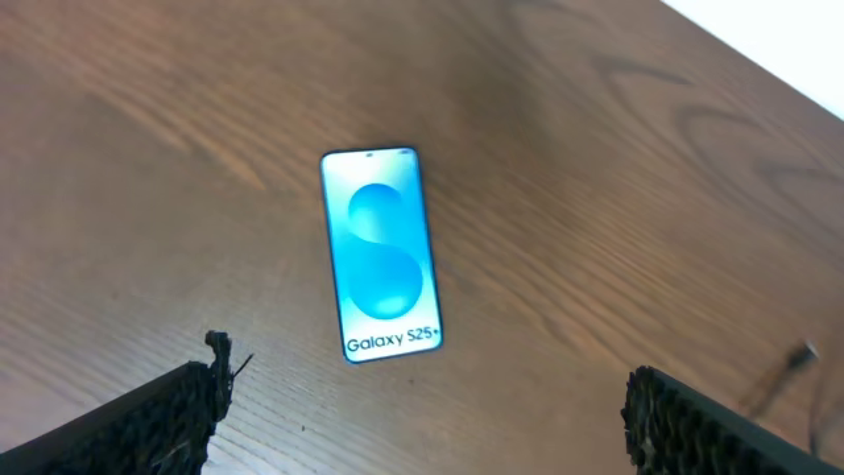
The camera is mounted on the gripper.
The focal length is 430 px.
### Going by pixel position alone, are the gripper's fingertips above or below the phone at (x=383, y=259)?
below

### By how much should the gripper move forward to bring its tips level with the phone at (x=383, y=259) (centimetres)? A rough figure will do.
21 centimeters

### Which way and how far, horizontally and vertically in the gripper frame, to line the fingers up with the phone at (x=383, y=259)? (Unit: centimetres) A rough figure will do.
left by 3 centimeters, down by 8 centimeters

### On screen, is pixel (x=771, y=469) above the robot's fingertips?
no

